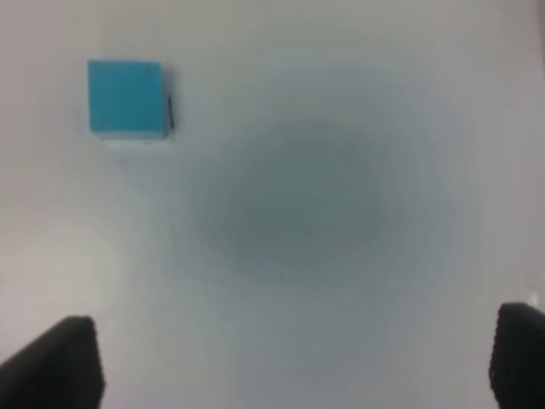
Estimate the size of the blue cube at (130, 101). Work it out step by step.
Real size ~ 4.5 cm
Endpoints: (130, 60), (130, 139)
Size in the image = 139 - 60 = 79 px
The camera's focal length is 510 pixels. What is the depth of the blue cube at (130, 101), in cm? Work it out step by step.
Distance from the camera = focal length * real size / size in the image = 510 * 4.5 / 79 = 29.1 cm
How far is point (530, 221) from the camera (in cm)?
37.5
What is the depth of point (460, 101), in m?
0.37
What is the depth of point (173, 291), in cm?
33.2
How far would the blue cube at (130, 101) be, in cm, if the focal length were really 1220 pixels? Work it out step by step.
Distance from the camera = focal length * real size / size in the image = 1220 * 4.5 / 79 = 69.5 cm
